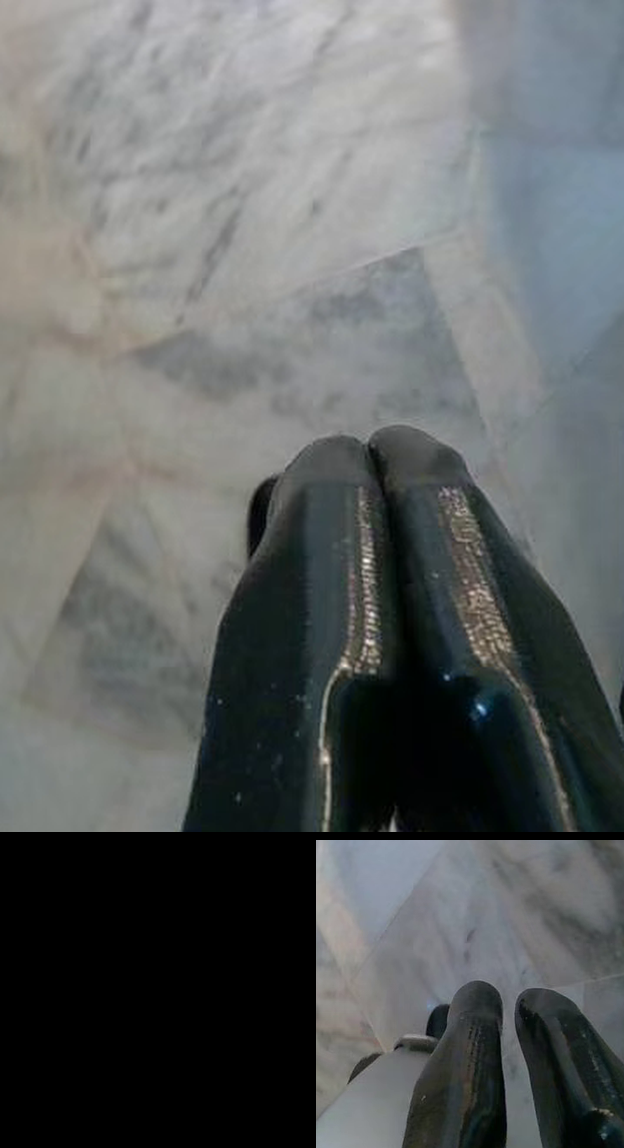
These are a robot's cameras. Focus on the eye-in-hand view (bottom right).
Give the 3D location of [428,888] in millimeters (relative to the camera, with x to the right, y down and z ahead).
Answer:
(-77, -200, 626)

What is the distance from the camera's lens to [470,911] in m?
0.63

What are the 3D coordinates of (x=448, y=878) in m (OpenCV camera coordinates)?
(-0.039, -0.217, 0.626)

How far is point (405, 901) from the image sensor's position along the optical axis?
62.7 cm

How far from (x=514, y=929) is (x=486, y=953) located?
7.0 centimetres

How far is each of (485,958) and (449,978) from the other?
76 millimetres

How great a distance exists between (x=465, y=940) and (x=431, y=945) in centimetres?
6.6

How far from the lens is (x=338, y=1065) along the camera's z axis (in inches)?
25.13

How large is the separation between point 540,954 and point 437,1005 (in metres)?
0.22

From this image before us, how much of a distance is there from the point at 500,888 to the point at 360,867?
0.27 meters

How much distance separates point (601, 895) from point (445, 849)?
30.8cm

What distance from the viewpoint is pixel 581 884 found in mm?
631

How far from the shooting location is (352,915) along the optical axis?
2.056 ft

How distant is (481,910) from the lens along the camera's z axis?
630 millimetres

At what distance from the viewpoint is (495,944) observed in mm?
635

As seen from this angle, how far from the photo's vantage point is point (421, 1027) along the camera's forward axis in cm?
63.8

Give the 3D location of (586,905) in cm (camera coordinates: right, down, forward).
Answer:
(22.2, -16.8, 63.4)

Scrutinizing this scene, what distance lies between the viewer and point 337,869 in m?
0.62
